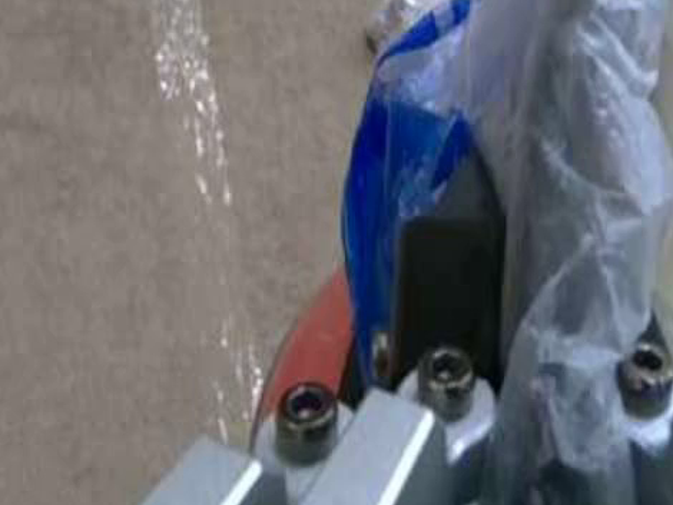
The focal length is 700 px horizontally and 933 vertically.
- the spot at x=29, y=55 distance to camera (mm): 526
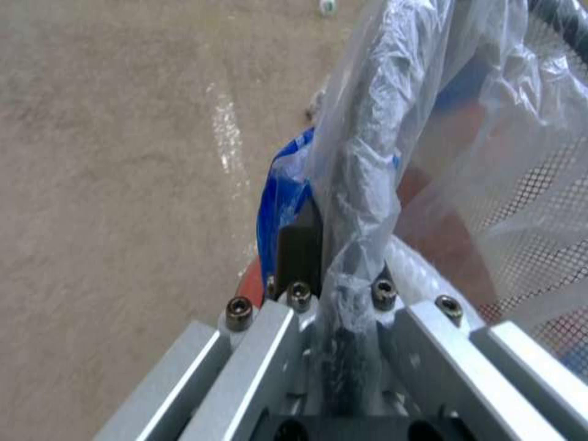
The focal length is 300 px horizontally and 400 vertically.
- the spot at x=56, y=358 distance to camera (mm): 341
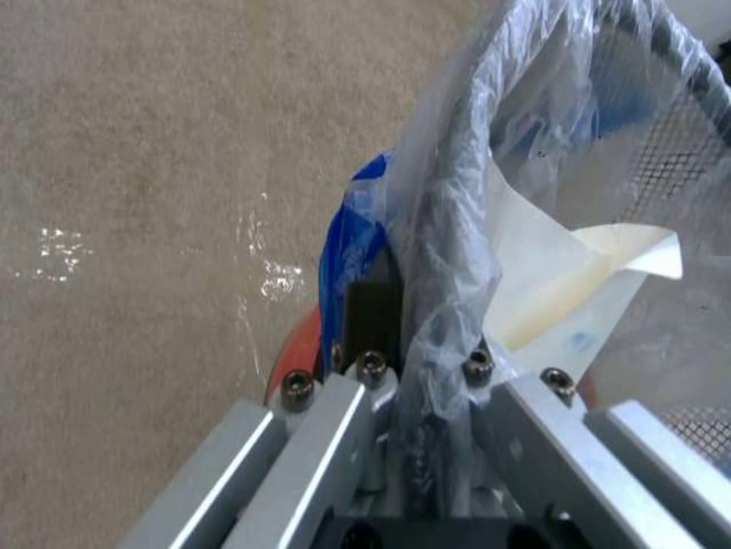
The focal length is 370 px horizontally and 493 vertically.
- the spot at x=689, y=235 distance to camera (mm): 172
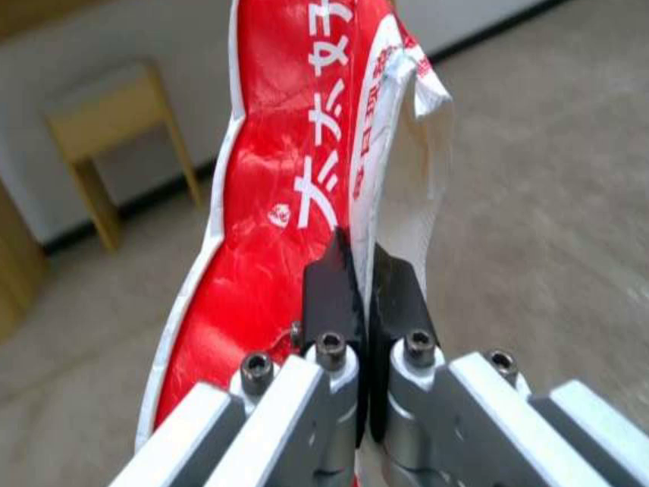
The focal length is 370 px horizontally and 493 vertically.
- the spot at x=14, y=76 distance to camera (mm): 1286
